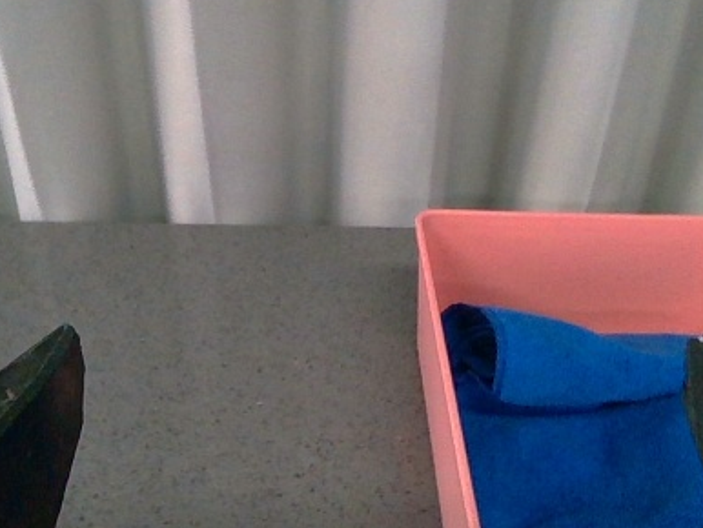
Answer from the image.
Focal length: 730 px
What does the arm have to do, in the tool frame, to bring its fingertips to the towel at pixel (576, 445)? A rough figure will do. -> 6 inches to the right, then 10 inches down, then 8 inches forward
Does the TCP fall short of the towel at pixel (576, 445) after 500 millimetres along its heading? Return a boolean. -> false
